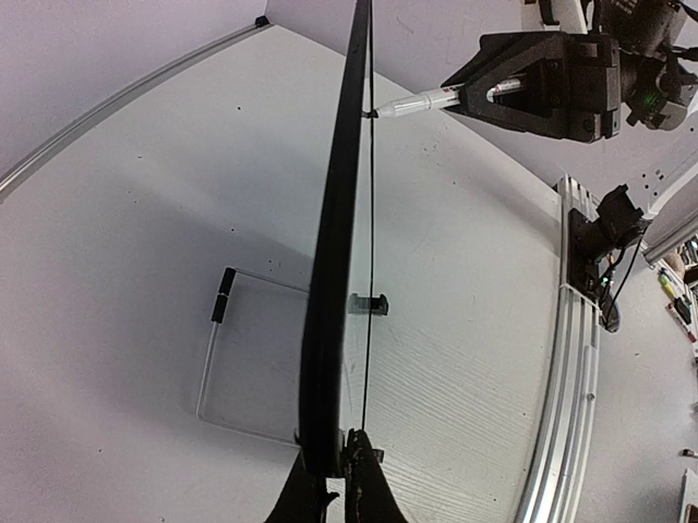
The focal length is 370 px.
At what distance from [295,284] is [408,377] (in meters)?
0.154

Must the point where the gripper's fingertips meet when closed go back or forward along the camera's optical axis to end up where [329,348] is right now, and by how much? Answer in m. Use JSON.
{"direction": "back", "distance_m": 0.041}

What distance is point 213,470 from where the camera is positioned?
0.269 meters

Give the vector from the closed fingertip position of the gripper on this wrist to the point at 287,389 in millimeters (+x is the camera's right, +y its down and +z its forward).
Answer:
(-49, 74, 235)

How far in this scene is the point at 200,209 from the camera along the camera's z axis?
0.400 m

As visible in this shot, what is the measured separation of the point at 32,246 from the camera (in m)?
0.308

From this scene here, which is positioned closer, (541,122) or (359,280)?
(541,122)

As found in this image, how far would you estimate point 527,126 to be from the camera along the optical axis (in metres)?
0.187

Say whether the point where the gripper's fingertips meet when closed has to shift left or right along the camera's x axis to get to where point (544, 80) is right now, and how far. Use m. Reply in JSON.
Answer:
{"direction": "right", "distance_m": 0.121}

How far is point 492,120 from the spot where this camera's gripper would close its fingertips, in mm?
178

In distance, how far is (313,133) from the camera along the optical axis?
20.53 inches

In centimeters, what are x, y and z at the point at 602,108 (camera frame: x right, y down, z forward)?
(15.6, -8.7, 17.0)

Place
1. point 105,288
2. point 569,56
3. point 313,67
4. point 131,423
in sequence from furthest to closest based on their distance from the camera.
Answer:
1. point 313,67
2. point 105,288
3. point 131,423
4. point 569,56

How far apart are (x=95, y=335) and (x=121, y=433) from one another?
0.314 ft

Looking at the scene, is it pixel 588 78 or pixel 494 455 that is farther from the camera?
pixel 494 455

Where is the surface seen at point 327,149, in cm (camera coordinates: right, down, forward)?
(-1.7, -14.9, 51.3)

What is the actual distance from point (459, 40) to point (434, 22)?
0.058m

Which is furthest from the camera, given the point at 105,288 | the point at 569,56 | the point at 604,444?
the point at 604,444

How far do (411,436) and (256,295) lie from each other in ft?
0.696

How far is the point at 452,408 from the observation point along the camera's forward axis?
365 mm

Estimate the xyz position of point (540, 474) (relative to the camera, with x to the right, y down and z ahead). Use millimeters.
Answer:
(237, 260, 342)

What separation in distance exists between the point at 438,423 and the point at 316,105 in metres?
0.487

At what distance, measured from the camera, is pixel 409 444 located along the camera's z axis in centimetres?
33.3

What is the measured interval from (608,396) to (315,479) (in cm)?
57.1

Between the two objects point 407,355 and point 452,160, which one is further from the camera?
point 452,160

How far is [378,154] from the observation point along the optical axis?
54.0 centimetres

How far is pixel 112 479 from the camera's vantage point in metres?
0.235
